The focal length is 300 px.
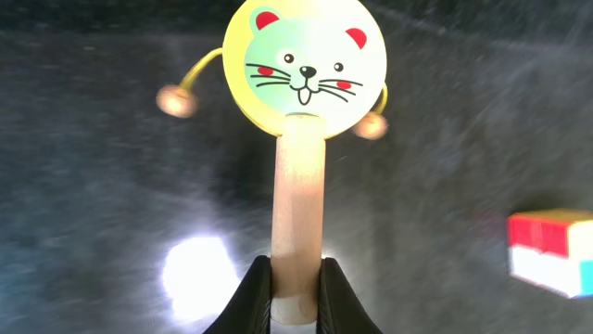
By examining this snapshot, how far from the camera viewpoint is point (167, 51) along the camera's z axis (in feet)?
0.694

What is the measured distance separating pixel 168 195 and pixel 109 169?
41mm

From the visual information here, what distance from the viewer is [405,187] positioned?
0.783 feet

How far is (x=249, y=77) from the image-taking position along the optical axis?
90 mm

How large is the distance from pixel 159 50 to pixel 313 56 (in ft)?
0.537

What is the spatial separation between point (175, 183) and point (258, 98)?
0.143 meters

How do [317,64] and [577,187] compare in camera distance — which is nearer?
[317,64]

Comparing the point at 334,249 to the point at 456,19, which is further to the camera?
the point at 456,19

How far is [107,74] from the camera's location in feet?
0.669

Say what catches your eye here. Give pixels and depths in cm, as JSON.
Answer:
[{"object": "cube", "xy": [551, 250], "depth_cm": 21.8}, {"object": "cat-faced rattle drum", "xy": [305, 63], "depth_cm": 9.0}]

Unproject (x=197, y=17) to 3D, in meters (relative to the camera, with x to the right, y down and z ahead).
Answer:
(-0.069, -0.109, 0.216)

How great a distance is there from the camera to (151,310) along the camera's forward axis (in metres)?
0.204

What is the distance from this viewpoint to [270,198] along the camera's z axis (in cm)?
22.0

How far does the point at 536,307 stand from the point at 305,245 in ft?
0.922

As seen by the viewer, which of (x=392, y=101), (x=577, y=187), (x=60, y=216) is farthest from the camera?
(x=577, y=187)

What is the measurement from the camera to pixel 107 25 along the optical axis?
20.5 centimetres

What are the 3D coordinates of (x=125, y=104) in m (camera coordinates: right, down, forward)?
(-0.115, -0.045, 0.205)

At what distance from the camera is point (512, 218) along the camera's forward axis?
0.251m
